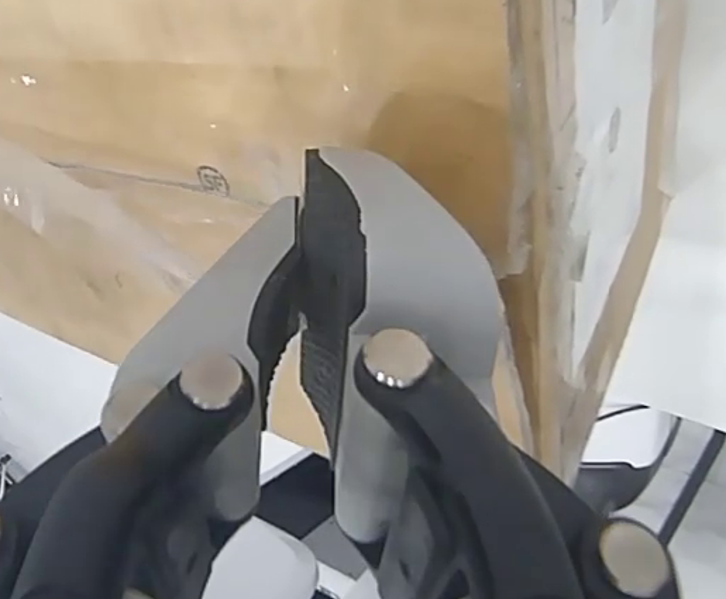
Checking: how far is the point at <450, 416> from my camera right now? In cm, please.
8.1 centimeters

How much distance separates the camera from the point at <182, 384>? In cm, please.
8.1 centimeters

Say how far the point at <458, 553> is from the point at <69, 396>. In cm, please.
354.5 centimeters

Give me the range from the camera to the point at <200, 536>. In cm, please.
8.4 centimeters

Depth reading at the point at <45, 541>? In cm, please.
6.5 centimeters

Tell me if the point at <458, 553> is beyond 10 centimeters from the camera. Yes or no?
no

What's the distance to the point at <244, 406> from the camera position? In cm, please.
8.1 centimeters

